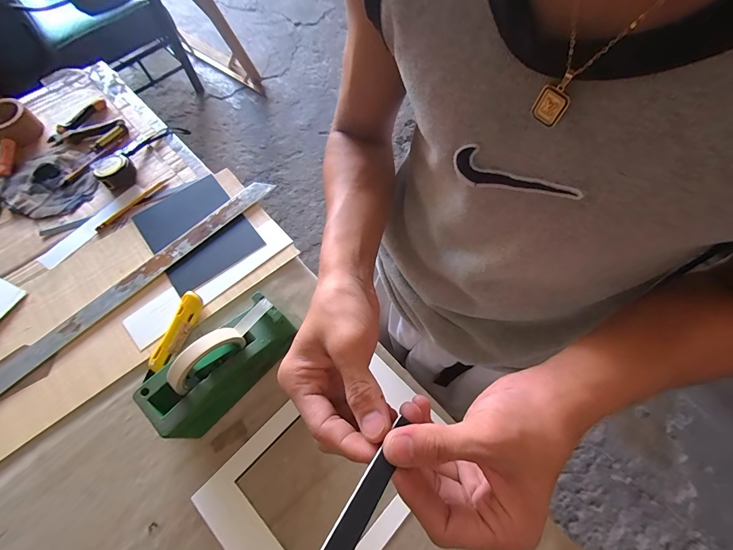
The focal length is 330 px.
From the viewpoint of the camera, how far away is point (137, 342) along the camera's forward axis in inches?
20.46

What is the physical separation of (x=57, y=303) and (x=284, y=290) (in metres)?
0.376

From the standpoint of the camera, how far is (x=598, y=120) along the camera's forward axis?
0.155 metres

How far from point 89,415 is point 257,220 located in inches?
15.43

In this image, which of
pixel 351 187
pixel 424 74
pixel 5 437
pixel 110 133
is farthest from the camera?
pixel 110 133

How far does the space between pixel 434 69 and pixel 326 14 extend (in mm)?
2734

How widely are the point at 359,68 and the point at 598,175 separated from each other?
0.203 metres

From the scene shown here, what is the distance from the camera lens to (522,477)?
16.7cm

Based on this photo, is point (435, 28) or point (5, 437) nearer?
point (435, 28)

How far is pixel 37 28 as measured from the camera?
140.9cm

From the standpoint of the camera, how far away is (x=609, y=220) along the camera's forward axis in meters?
0.185

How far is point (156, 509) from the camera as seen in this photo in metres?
0.431

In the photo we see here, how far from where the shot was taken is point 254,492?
44.1cm

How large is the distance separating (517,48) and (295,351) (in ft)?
0.670

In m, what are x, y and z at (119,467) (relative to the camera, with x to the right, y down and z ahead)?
(-0.338, 0.263, 0.451)

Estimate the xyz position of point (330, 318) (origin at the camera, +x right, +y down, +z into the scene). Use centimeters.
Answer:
(-2.3, 2.8, 20.8)

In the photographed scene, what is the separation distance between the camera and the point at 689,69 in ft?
0.414

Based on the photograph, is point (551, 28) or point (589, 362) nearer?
point (551, 28)

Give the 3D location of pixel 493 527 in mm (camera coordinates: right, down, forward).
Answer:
(64, 127, 165)

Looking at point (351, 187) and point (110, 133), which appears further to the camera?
point (110, 133)

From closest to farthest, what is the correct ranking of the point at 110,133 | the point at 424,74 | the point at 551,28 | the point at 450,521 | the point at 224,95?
the point at 551,28
the point at 450,521
the point at 424,74
the point at 110,133
the point at 224,95

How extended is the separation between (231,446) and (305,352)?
1.153 ft

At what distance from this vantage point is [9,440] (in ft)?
1.521
